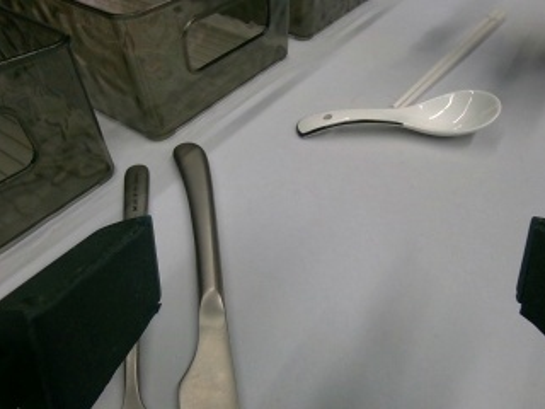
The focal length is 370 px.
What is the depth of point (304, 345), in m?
0.15
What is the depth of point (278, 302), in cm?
16.7
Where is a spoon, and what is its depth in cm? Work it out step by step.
Location: (452, 115)
Endpoints: (314, 114), (498, 112)
Span in the image = sqrt((498 - 314)^2 + (114 - 112)^2) = 184 px
Actual span ≈ 12.1 cm
Depth = focal length * actual span / span in the image = 370 * 12.1 / 184 = 24.3 cm
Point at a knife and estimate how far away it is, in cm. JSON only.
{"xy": [208, 389], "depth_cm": 14.1}
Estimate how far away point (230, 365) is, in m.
0.15
